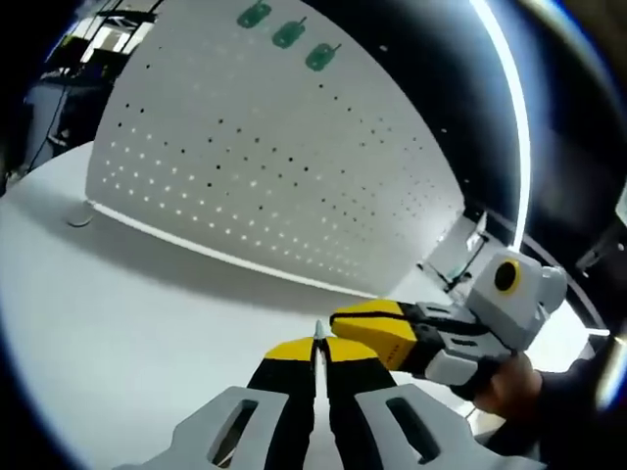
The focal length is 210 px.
Operator: What depth would a depth sensor at the camera report for pixel 376,257? (in millimeters) Answer in JSON.
Robot: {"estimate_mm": 437}
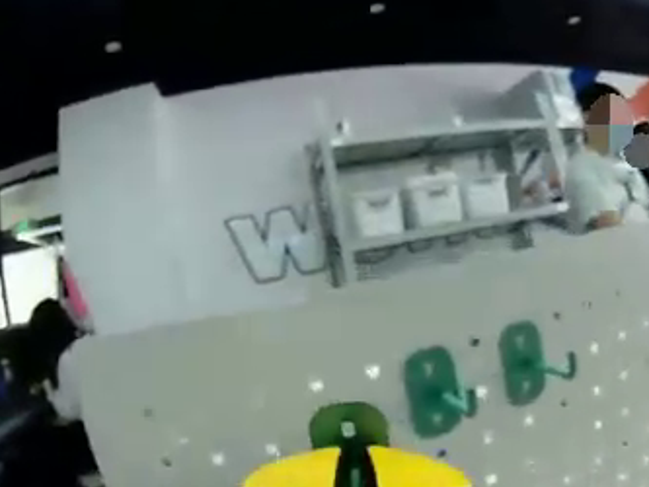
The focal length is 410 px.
Operator: What depth would a depth sensor at the camera report for pixel 511,275? (in millimeters) Answer in JSON.
Robot: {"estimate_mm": 188}
